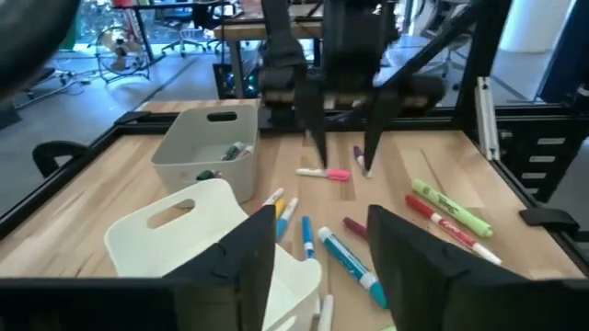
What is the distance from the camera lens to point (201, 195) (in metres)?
0.37

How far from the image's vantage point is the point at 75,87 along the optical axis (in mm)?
3635

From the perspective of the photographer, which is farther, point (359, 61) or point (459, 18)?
point (459, 18)

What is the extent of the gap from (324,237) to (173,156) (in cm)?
27.5

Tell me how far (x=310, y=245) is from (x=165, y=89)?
11.589 feet

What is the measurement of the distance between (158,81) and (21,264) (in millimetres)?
3704

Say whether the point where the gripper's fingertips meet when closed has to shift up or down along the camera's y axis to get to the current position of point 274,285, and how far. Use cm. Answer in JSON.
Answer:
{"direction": "down", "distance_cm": 11.1}

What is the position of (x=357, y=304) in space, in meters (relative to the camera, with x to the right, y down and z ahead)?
(0.063, 0.142, 0.308)

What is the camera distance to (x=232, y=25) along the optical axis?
1693 millimetres

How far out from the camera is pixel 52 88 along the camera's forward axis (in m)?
3.56

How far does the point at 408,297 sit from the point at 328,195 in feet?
1.24

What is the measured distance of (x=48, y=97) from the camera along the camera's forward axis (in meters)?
3.41

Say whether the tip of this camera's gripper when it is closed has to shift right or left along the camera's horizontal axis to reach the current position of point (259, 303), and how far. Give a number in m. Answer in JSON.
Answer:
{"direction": "left", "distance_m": 0.020}

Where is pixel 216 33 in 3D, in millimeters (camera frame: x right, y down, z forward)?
(-455, -771, 1694)

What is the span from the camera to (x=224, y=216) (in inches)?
15.01

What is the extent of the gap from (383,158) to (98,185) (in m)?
0.50

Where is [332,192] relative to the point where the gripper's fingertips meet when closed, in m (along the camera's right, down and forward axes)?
(0.045, 0.018, 0.349)

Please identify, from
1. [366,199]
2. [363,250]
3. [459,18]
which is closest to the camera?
[363,250]

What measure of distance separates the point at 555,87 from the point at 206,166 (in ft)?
9.85

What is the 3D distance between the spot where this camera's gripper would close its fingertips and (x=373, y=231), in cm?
1.8

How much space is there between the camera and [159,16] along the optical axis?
411.3 cm

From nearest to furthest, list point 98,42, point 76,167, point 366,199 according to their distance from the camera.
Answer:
point 366,199
point 76,167
point 98,42

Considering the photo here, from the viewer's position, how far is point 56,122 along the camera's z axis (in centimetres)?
283.4

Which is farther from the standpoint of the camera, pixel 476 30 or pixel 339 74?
pixel 476 30

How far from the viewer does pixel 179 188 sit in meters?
0.43

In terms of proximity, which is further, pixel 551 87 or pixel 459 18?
pixel 551 87

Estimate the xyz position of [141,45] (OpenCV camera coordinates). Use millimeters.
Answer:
(-2089, -1657, 3981)
